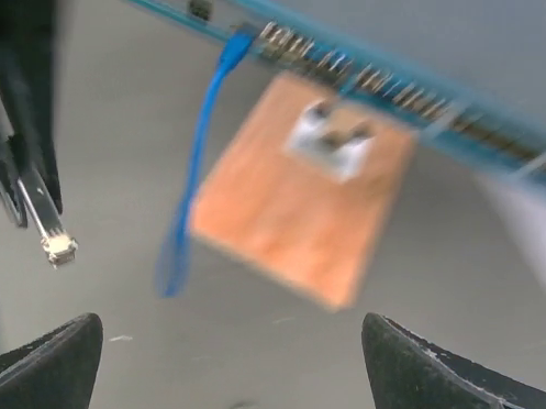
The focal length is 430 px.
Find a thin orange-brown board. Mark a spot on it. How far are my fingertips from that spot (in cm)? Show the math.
Where the fingertips would meet: at (231, 325), depth ≈ 14.9 cm
Thin orange-brown board: at (270, 207), depth ≈ 54.8 cm
Ahead = object depth − fingertip depth = 54.8 − 14.9 = 39.9 cm
Right of the fingertips ≈ 3.9 cm
Down from the fingertips ≈ -9.5 cm
Straight-line distance = √(ahead² + right² + down²) = √(39.9² + 3.9² + (-9.5)²) = 41.2 cm
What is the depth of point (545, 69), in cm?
27.1
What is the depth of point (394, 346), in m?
0.119
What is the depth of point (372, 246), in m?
0.562
